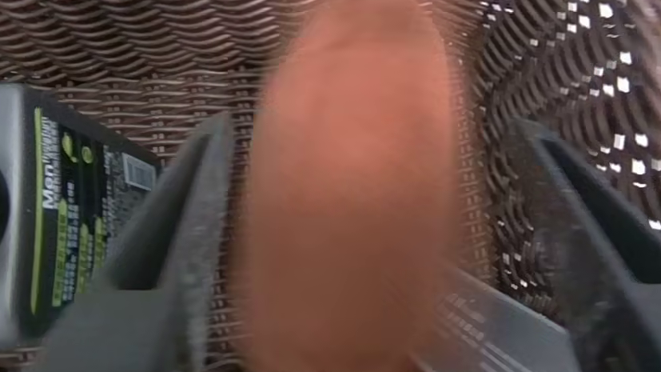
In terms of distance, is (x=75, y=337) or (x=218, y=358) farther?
(x=218, y=358)

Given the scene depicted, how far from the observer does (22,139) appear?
12.3 centimetres

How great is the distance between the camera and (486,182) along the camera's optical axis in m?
0.23

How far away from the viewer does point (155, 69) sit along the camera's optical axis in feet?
0.77

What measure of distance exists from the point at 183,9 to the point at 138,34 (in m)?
0.03

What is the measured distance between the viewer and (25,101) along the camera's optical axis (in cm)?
12.6

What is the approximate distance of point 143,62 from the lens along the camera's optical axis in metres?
0.23

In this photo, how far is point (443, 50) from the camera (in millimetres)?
228

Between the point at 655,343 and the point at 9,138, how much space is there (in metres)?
0.14

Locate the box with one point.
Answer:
(506, 346)

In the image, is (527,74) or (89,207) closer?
(89,207)

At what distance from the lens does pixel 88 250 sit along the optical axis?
14.9 cm

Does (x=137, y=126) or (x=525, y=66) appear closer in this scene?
(x=525, y=66)

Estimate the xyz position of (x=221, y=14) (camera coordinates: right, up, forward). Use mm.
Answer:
(-44, 69, 203)

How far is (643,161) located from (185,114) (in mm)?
182

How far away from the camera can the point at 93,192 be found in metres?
0.15

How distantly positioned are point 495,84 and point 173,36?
0.452 ft

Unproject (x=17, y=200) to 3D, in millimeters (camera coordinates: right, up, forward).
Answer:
(-74, -3, 121)
